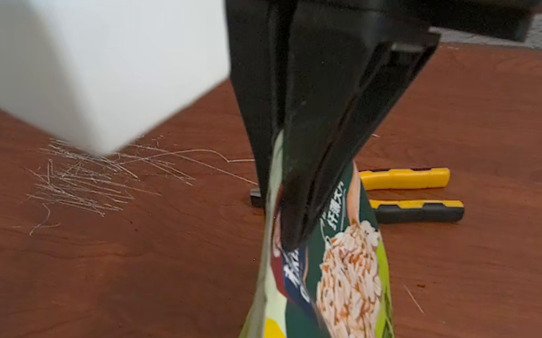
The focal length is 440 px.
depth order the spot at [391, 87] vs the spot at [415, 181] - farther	the spot at [415, 181]
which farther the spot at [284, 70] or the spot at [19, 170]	the spot at [19, 170]
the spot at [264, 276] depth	105 millimetres
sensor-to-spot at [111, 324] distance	324 millimetres
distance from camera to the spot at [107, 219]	399 millimetres
